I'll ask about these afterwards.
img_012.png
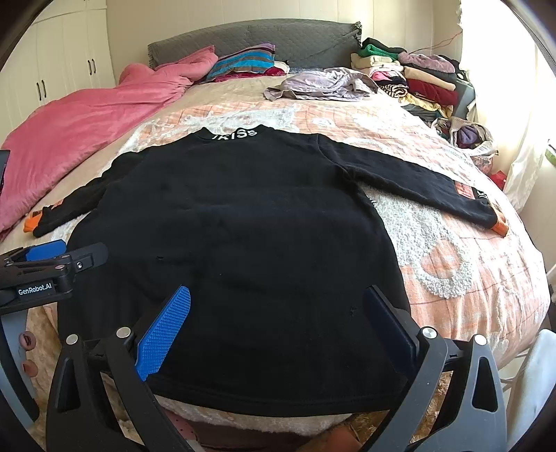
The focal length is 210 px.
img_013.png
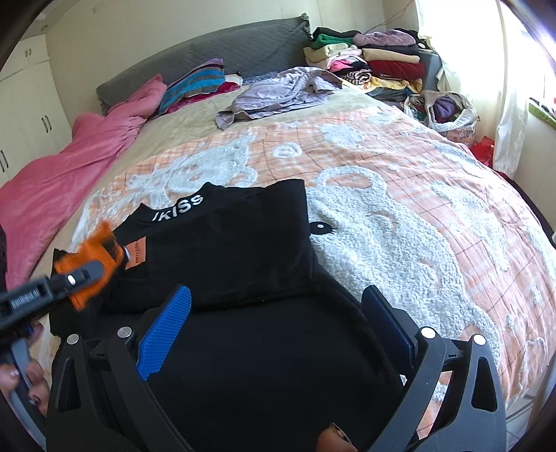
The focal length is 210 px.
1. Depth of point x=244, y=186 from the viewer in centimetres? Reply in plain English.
The range from the camera to point x=244, y=186 is 34.0 centimetres.
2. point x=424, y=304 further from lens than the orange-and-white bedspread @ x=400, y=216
No
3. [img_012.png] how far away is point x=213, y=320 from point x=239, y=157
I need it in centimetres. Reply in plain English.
Taking depth into account, point x=239, y=157 and point x=213, y=320 are 26.1 centimetres apart.
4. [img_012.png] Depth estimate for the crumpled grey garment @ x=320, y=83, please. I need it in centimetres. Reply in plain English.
The camera sees the crumpled grey garment @ x=320, y=83 at a depth of 72.4 centimetres.
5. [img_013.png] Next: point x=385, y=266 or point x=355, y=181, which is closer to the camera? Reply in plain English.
Of the two, point x=385, y=266 and point x=355, y=181, the one nearest the camera is point x=385, y=266.
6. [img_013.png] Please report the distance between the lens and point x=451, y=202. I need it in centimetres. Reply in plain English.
From where the picture was taken, point x=451, y=202 is about 23.0 centimetres away.
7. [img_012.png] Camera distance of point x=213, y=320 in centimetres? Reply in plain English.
Point x=213, y=320 has a depth from the camera of 15.9 centimetres.
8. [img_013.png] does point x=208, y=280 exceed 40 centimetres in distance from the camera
No
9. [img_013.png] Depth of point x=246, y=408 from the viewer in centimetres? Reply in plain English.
Relative to the camera, point x=246, y=408 sits at a depth of 11.8 centimetres.
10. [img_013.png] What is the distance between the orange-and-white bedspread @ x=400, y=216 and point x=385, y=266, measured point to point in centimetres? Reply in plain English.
The estimated distance from point x=385, y=266 to the orange-and-white bedspread @ x=400, y=216 is 8.2 centimetres.
